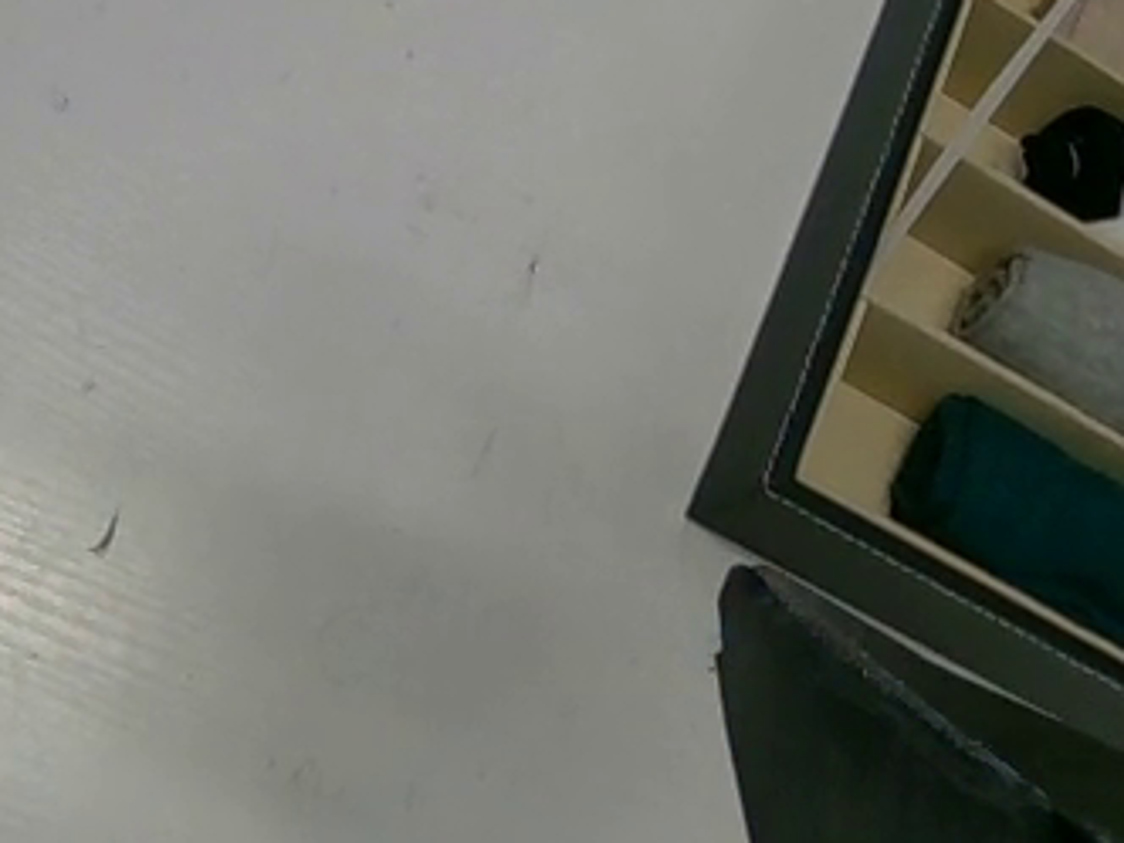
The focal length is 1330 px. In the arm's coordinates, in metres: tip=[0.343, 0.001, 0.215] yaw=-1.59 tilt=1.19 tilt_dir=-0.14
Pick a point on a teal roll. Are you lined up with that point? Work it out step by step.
Teal roll: at (990, 489)
Where the gripper would land, going straight down: (141, 715)
Error right in the picture ≈ 0.225 m
Error up in the picture ≈ 0.066 m
Picture right, in the arm's axes = (cos(yaw), sin(yaw)) = (cos(-1.59), sin(-1.59)) = (-0.019, -1.000)
Picture up, in the arm's axes = (-sin(yaw), cos(yaw)) = (1.000, -0.019)
Move = error right × picture right + error up × picture up = 0.225 × (-0.019, -1.000) + 0.066 × (1.000, -0.019) = (0.062, -0.226) m
Goal = tip + move = (0.343, 0.001) + (0.062, -0.226) = (0.405, -0.225) m
Length of the move = √(0.062² + (-0.226)²) = 0.234 m
Lined up (within 0.02 m)? 0.234 ≥ 0.02, so no
